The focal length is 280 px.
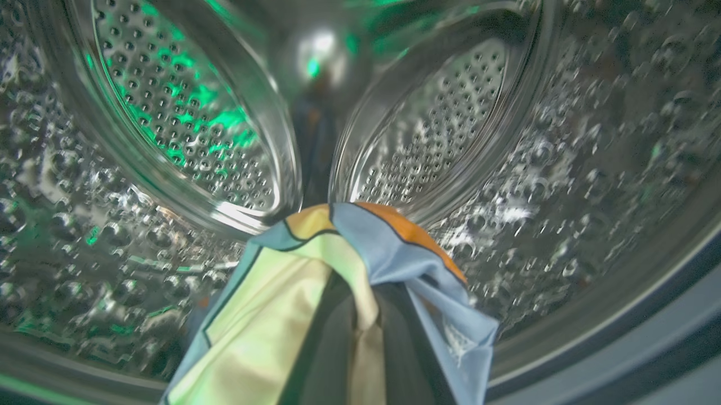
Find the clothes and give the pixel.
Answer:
(315,281)

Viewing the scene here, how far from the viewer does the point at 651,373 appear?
0.12 m
